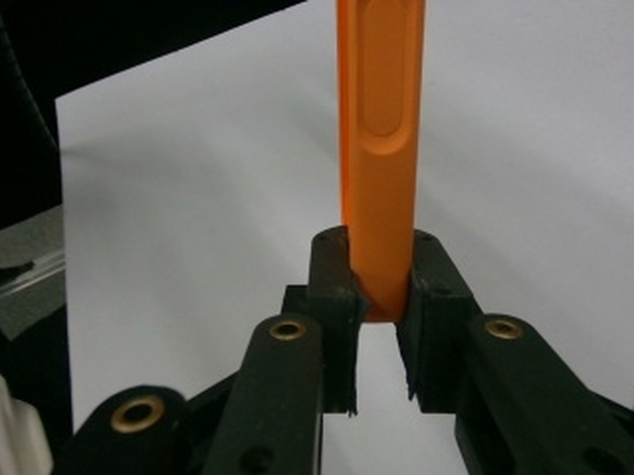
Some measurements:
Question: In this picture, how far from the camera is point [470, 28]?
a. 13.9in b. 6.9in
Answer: a

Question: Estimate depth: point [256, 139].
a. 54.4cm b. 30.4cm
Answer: b

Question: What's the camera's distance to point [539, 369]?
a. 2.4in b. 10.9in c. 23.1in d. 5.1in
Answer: a

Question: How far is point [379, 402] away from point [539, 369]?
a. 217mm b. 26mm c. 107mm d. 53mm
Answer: c

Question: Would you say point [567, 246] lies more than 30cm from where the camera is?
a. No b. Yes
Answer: a

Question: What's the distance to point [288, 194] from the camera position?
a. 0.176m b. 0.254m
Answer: b

